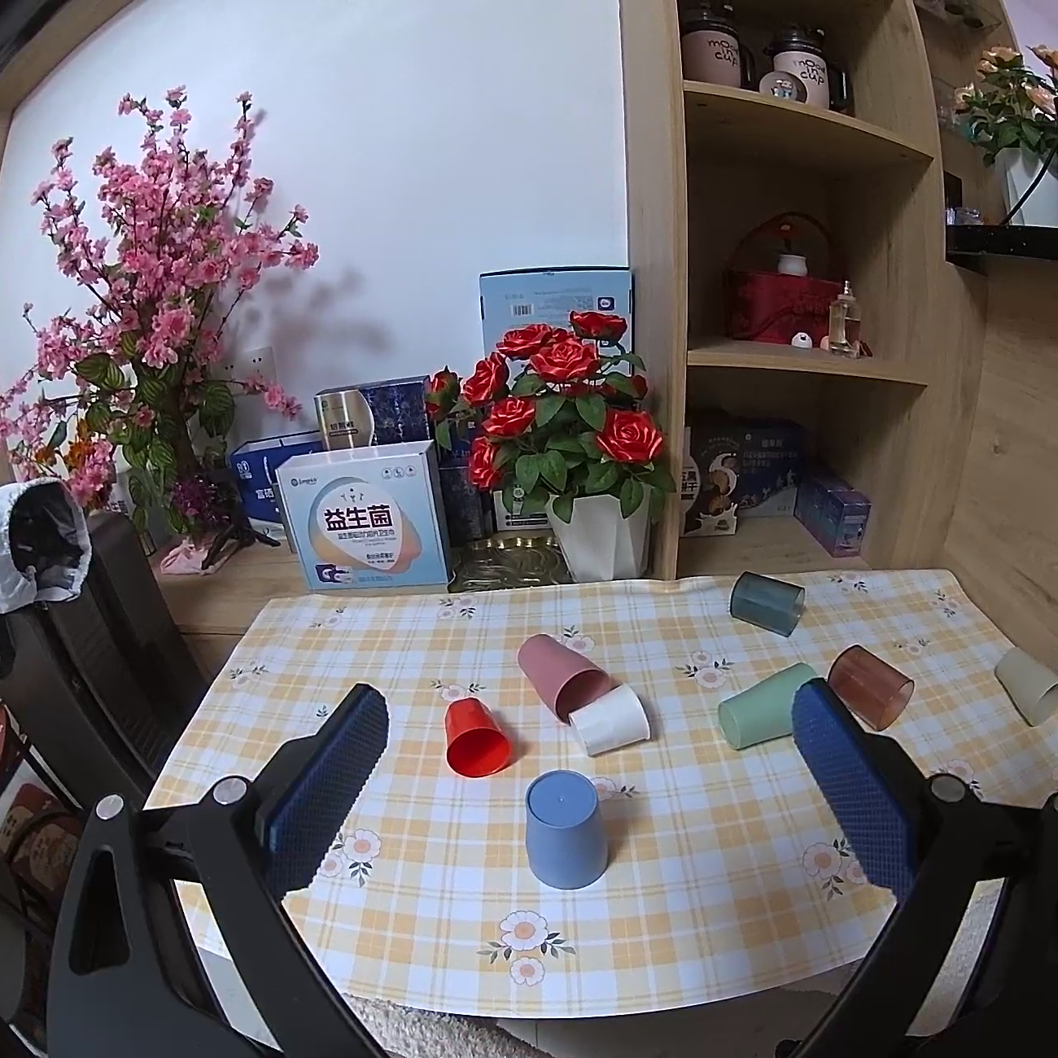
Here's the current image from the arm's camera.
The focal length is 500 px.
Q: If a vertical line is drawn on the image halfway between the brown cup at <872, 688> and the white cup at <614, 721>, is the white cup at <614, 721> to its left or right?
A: left
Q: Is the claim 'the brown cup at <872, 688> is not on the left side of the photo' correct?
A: yes
